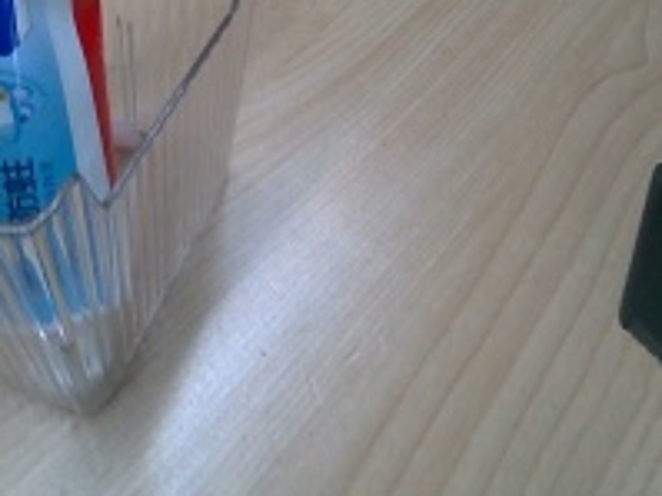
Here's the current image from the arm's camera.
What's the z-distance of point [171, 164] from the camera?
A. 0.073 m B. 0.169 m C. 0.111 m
B

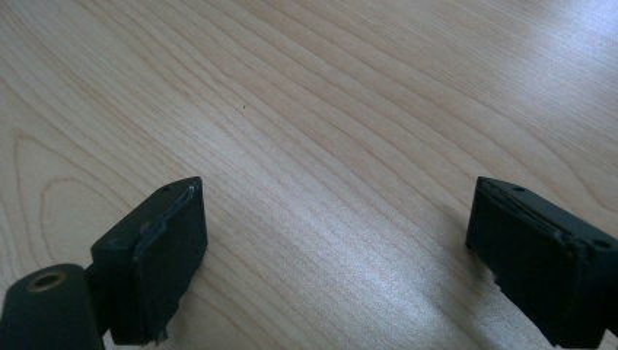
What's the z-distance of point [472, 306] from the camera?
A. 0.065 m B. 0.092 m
B

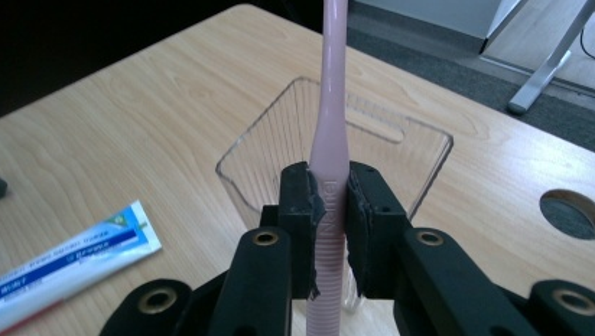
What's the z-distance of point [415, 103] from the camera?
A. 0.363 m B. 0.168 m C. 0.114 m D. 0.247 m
A

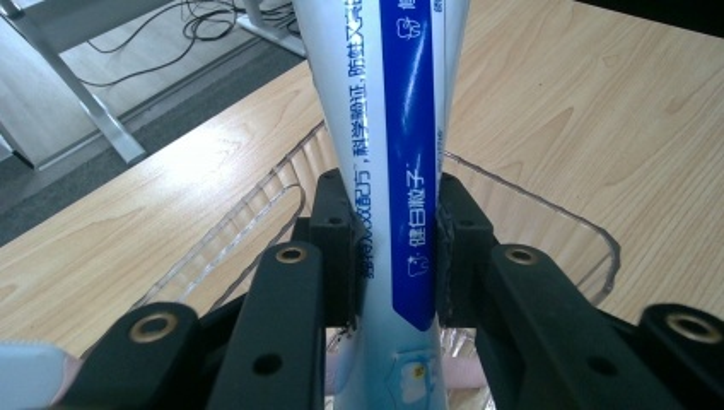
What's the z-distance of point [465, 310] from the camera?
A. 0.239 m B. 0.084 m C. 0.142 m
B

